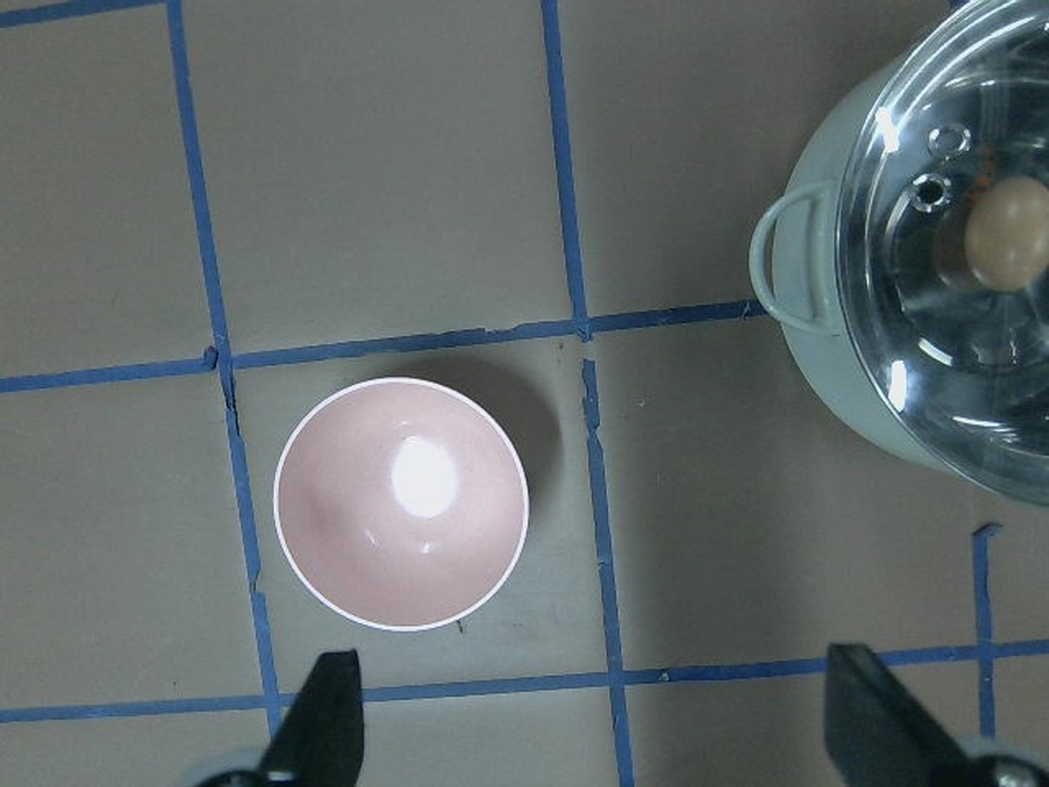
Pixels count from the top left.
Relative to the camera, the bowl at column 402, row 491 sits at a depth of 50.2 centimetres.
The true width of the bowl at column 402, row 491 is 14.9 centimetres.
